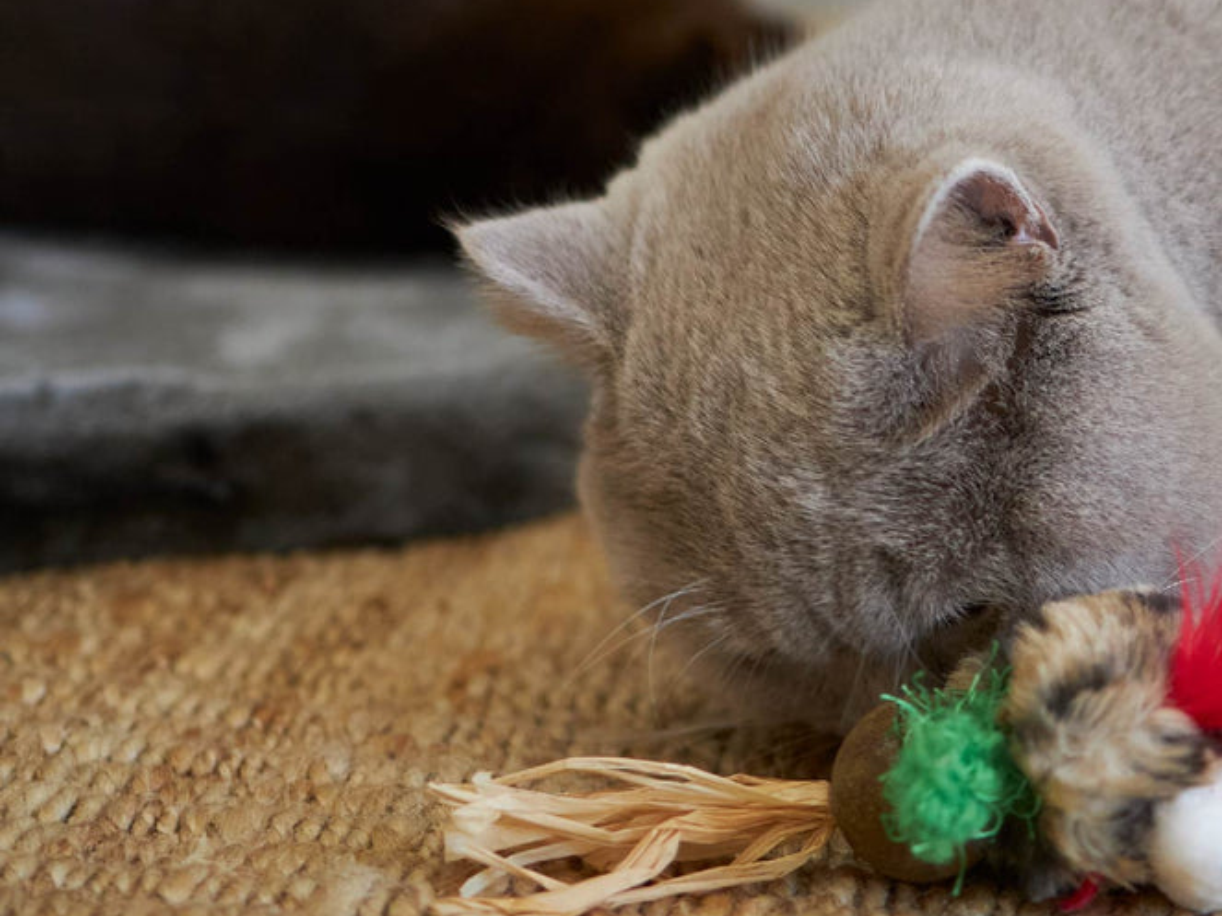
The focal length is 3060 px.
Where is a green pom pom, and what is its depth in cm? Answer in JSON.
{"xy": [953, 769], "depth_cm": 45.9}
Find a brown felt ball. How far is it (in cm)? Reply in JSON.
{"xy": [870, 802], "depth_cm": 47.7}
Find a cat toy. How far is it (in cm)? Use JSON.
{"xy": [957, 778], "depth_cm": 45.9}
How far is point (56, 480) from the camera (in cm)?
61.8
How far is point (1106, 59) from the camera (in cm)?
53.2
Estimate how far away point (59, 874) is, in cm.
48.7
